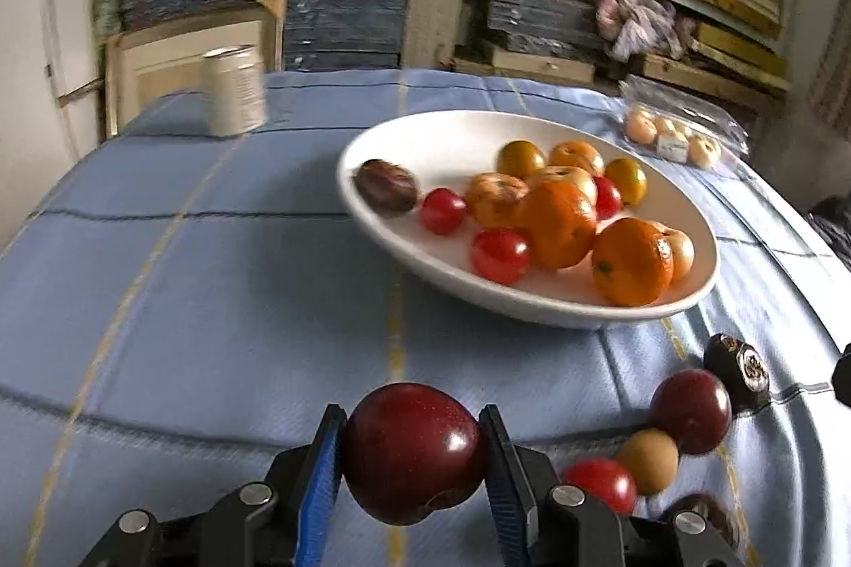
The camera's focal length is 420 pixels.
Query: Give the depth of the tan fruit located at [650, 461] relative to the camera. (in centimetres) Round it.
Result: around 13cm
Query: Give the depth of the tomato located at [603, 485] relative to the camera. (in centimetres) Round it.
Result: around 12cm
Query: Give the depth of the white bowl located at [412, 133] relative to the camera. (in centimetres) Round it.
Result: around 31cm
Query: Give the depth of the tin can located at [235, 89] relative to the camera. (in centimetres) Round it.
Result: around 33cm
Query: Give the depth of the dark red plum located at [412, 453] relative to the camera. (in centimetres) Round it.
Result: around 10cm
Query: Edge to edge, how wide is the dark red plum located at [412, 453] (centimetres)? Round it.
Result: around 4cm
